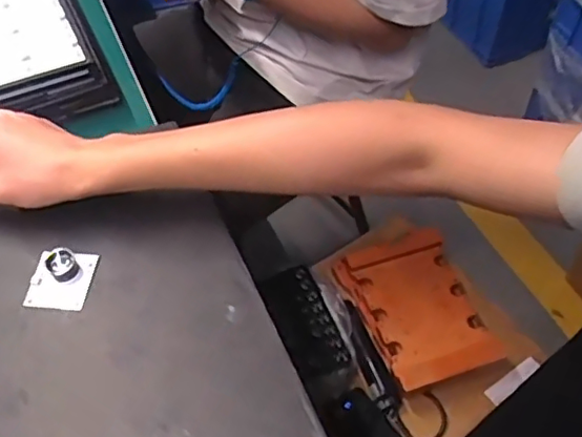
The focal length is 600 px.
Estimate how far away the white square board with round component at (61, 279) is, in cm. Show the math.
Opposite edges: (66, 247), (47, 308)
Actual span ≈ 4.8 cm
Apparent span = √((66 − 47)² + (308 − 247)²) = 64 px
Depth = focal length × actual span / apparent span = 600 × 4.8 / 64 = 45.0 cm
